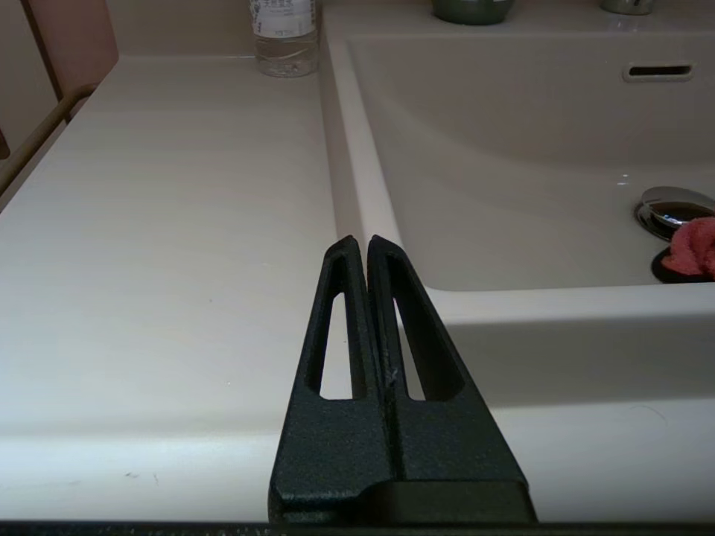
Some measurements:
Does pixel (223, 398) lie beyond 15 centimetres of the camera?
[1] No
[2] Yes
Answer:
[2]
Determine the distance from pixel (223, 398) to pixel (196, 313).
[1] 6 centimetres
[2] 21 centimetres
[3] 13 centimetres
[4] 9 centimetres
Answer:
[1]
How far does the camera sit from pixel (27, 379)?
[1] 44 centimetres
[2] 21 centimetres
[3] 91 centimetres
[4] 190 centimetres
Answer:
[2]
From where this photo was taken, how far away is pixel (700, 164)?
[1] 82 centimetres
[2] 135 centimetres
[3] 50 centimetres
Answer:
[3]
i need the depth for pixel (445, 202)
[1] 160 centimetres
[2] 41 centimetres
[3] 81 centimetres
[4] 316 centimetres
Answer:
[2]
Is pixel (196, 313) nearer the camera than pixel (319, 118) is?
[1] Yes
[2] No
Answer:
[1]
